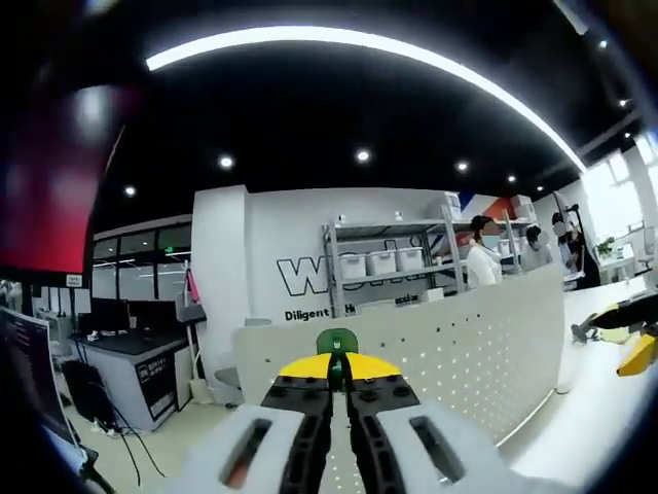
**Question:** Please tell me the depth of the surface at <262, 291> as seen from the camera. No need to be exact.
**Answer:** Approximately 100 inches.

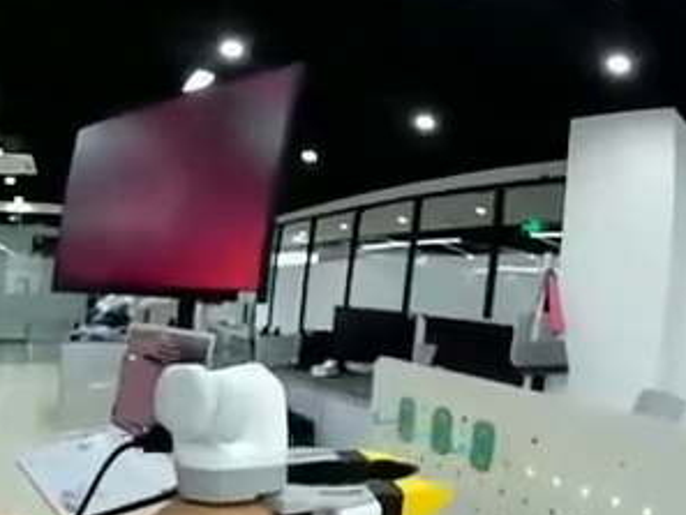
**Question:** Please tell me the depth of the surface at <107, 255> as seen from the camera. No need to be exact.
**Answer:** Approximately 33 inches.

